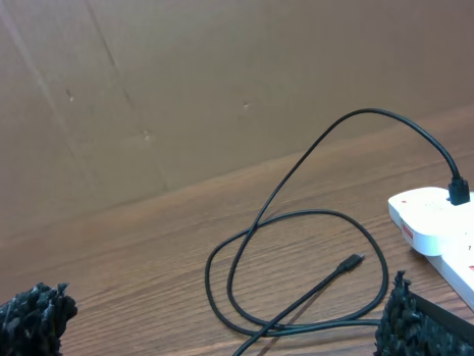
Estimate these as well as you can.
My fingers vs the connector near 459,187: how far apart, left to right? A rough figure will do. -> Roughly 19 centimetres to the right for the connector near 459,187.
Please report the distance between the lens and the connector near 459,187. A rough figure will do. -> 28 centimetres from the camera.
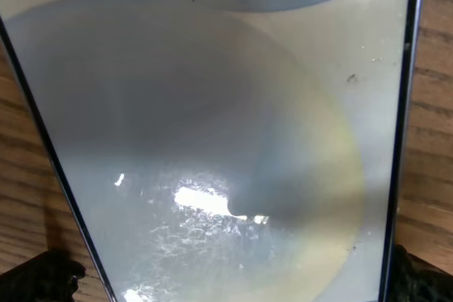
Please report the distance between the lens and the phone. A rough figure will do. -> 7 centimetres from the camera.
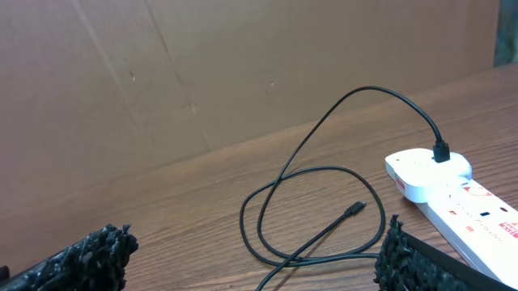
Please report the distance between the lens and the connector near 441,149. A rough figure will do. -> 28 centimetres from the camera.
